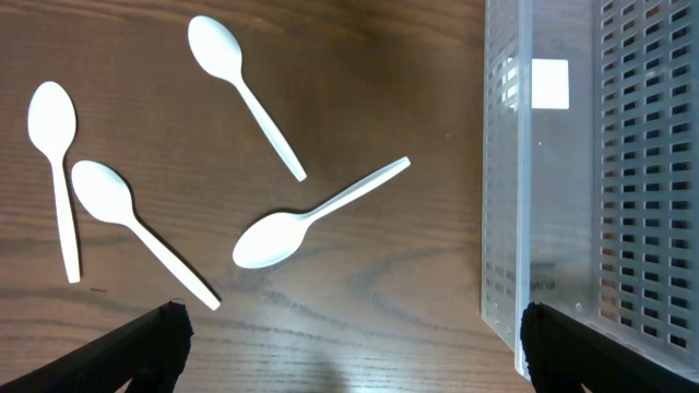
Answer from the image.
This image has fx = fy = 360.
> Sorting the image centre and the white container @ (591, 147) by x descending, which comes first, the object or the centre?
the object
> If the two vertical halves of the frame changed places, would the white spoon @ (103, 191) be found to the left of the centre line?
no
> If the image were cropped to keep only x >= width / 2, would the white spoon @ (103, 191) be cut out?
yes
